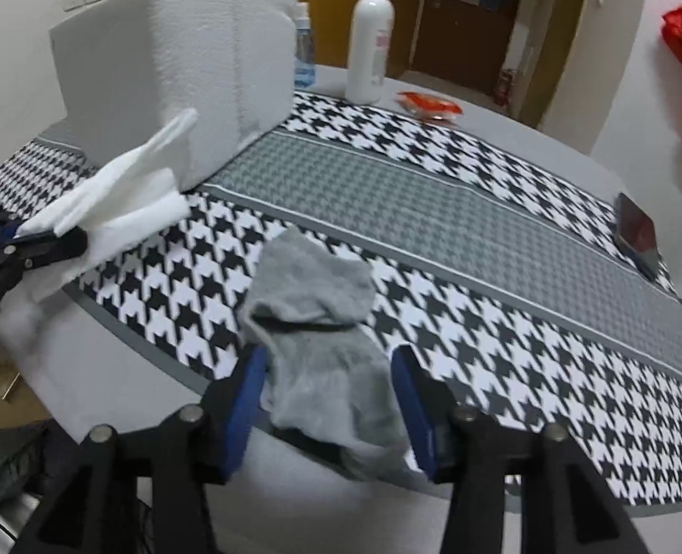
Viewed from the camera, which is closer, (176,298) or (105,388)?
(105,388)

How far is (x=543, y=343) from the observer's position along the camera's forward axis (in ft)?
0.57

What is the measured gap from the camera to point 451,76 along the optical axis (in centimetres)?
301.9

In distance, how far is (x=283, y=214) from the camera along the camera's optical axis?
8.58 inches

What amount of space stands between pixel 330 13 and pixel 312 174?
1476 millimetres

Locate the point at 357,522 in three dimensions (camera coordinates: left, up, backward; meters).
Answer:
(-0.008, -0.104, -0.107)

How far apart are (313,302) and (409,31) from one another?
358.1cm

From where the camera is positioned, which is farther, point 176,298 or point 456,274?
point 456,274

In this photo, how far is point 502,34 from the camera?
2393mm

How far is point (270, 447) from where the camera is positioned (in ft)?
0.41

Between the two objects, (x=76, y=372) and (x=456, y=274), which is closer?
(x=76, y=372)

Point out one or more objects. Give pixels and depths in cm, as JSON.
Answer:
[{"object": "white pump bottle", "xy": [369, 54], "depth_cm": 30.7}, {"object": "red packet", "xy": [429, 105], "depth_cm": 33.7}, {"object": "grey sock", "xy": [322, 331], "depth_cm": 15.5}]

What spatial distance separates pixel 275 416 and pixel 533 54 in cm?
321.8

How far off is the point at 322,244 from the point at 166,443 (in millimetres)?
157

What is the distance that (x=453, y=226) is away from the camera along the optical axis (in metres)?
0.23

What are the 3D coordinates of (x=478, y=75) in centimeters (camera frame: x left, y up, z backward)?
(-159.0, 226.8, -287.8)

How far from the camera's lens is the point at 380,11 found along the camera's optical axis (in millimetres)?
268

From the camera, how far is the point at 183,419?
0.229ft
